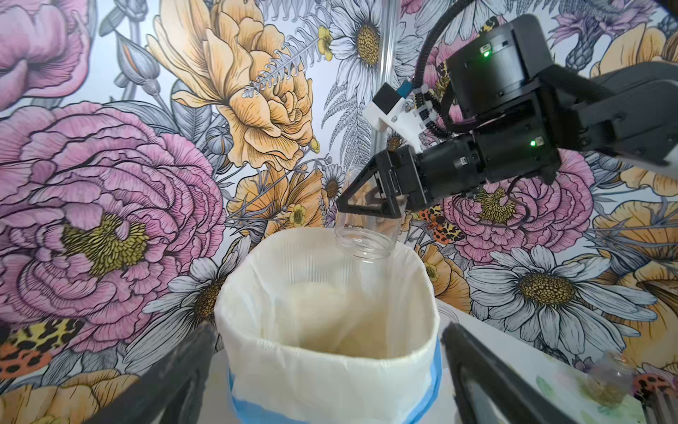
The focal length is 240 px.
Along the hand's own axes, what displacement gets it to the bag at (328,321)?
Left 7 mm; down 323 mm; forward 265 mm
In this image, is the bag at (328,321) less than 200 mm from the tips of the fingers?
No
